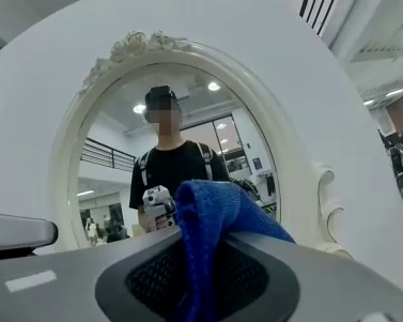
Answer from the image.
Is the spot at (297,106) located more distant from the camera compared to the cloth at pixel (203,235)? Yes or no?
yes
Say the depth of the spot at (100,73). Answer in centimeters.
34.0 centimeters
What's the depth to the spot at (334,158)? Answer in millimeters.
246 millimeters
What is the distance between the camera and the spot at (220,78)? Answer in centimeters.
31.1 centimeters
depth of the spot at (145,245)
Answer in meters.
0.076 meters
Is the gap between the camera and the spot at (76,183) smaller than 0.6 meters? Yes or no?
yes
